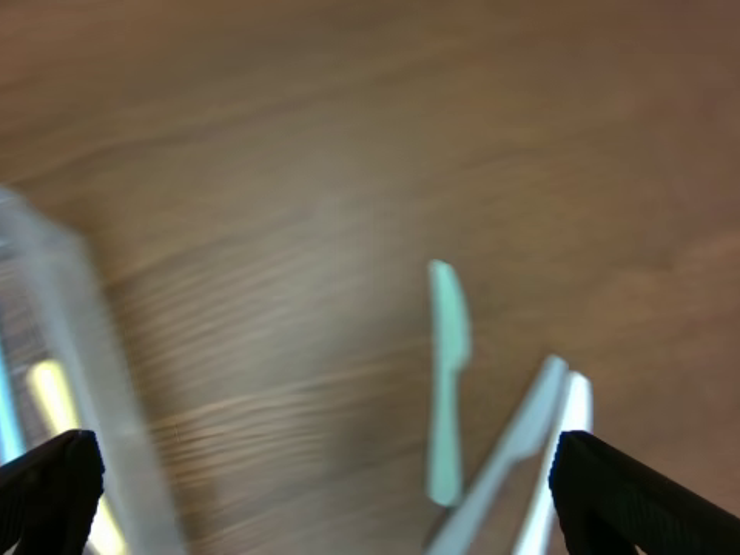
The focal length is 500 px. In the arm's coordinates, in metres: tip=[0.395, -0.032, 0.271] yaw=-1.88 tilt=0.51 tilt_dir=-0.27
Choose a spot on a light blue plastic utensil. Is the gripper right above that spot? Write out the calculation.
Light blue plastic utensil: pixel (450, 318)
Where the gripper would land: (328, 353)
Offset right in the image ~ 0.091 m
Offset up in the image ~ 0.027 m
Image right, in the arm's axes = (cos(yaw), sin(yaw)) = (cos(-1.88), sin(-1.88)) = (-0.304, -0.953)
Image up, in the arm's axes = (-sin(yaw), cos(yaw)) = (0.953, -0.304)
Move = offset right * image right + offset up * image up = 0.091 * (-0.304, -0.953) + 0.027 * (0.953, -0.304) = (-0.002, -0.095) m
New position = tip + move = (0.395, -0.032) + (-0.002, -0.095) = (0.393, -0.127) m
Length of the move = sqrt((-0.002)**2 + (-0.095)**2) = 0.095 m
Lined up (within 0.02 m)? 0.095 >= 0.02, so no
